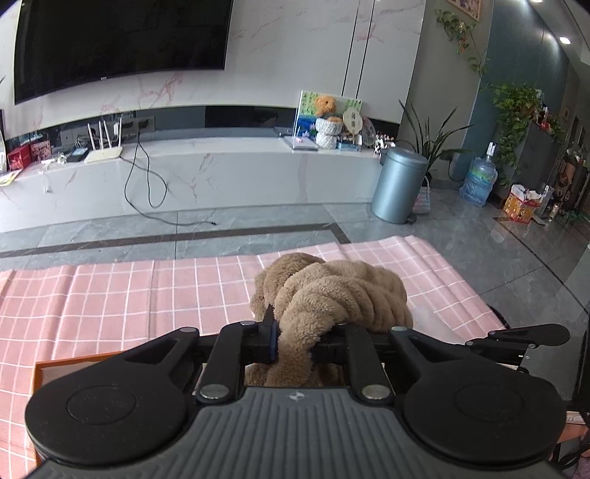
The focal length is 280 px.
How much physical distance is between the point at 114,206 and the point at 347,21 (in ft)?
5.258

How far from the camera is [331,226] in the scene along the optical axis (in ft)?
4.591

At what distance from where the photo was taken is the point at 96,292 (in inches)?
14.00

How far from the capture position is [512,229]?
1.821 m

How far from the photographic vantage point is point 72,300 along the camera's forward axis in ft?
1.080

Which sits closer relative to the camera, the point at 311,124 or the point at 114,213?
the point at 114,213

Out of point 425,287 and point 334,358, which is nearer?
point 334,358

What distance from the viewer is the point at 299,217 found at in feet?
4.655

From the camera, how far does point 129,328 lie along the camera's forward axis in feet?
1.062

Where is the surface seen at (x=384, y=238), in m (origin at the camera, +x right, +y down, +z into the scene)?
(0.459, -0.042, 1.382)

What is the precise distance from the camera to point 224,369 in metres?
0.069

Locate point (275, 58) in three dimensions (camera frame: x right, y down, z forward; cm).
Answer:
(-10.8, -99.0, 120.0)

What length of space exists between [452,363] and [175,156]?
1.306 meters

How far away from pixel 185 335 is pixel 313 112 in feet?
5.133

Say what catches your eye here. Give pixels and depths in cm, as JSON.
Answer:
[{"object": "brown knotted plush cushion", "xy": [332, 290], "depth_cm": 11.1}, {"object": "low marble TV bench", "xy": [221, 170], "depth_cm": 125.4}, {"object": "metal bin", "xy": [398, 188], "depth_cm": 140.1}, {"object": "pink checked tablecloth", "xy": [129, 294], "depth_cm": 37.0}]

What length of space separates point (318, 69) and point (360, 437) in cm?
162.3

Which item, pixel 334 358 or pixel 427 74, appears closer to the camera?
pixel 334 358

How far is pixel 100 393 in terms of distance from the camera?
0.157 feet
